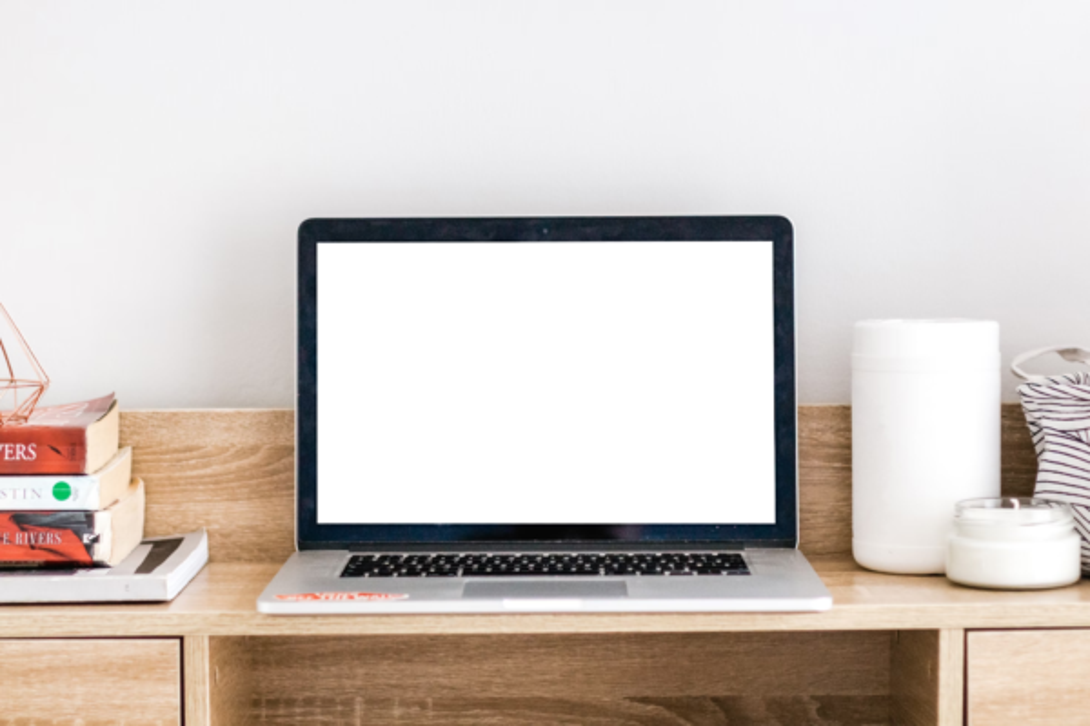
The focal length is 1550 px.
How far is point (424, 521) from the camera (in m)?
1.142
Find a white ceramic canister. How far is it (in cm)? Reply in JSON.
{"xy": [920, 436], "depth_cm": 109.5}
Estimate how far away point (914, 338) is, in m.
1.089
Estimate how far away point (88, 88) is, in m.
1.205
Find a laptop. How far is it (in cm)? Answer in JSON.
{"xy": [547, 418], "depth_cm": 114.5}
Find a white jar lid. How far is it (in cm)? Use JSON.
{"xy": [927, 340], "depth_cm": 108.8}
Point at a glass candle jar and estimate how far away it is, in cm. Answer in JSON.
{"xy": [1012, 545], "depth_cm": 104.2}
